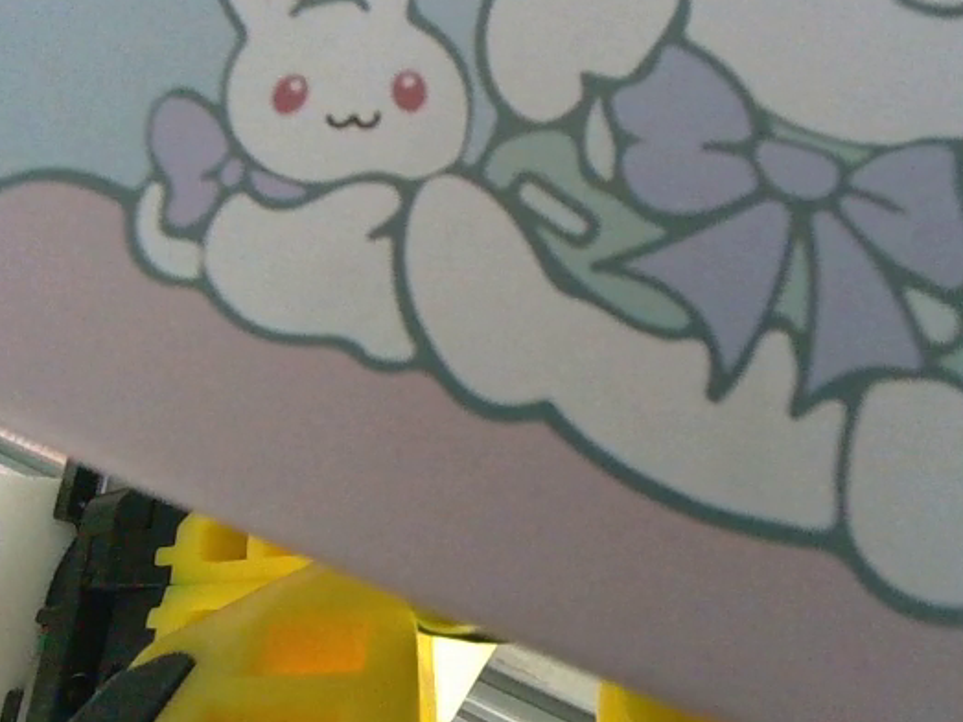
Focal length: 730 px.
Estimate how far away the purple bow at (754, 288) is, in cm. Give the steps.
Real size ~ 1.8 cm
Edge pixels: (724, 371), (807, 146)
Apparent size = sqrt((807 - 724)**2 + (371 - 146)**2) = 240 px
Distance = focal length * real size / apparent size = 730 * 1.8 / 240 = 5.5 cm
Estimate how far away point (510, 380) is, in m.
0.053
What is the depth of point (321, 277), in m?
0.055
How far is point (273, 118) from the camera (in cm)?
5.7
